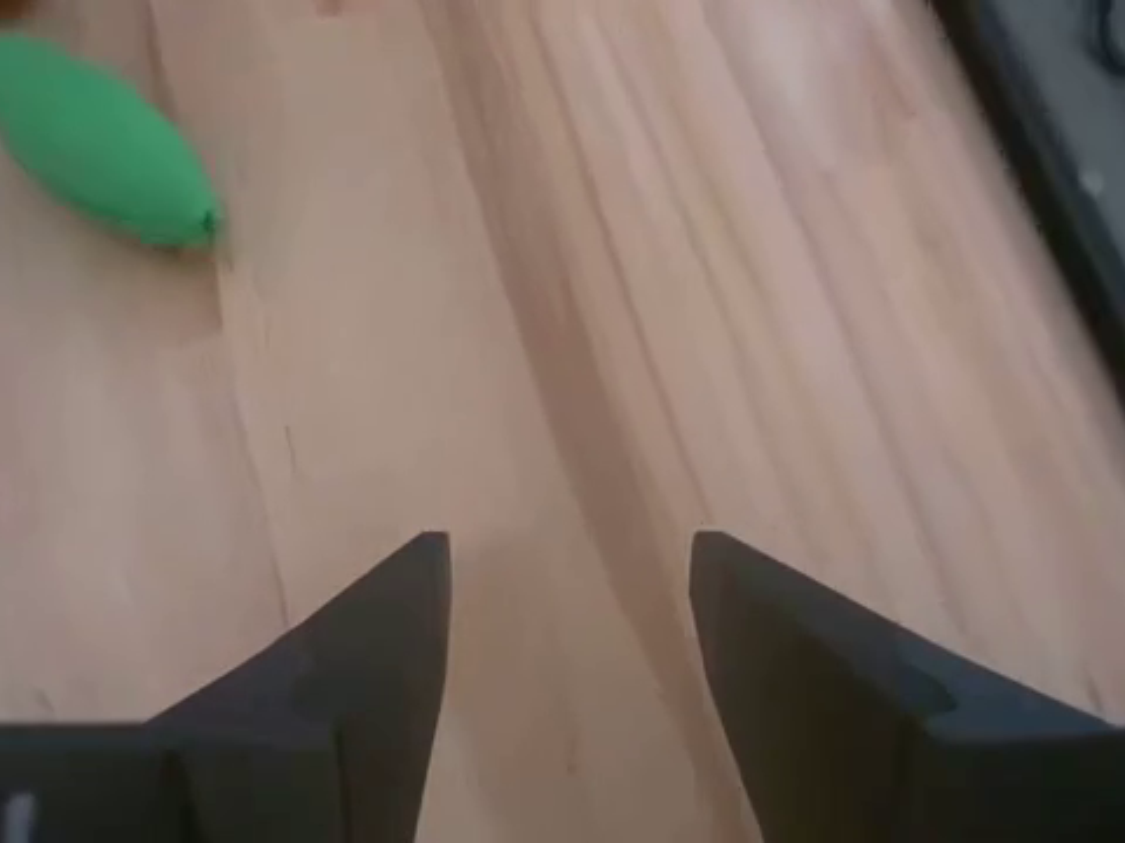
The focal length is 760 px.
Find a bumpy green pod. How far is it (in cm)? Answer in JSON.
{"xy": [97, 144], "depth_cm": 25.7}
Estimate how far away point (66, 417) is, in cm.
26.8
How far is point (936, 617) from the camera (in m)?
0.314
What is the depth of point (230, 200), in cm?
30.1
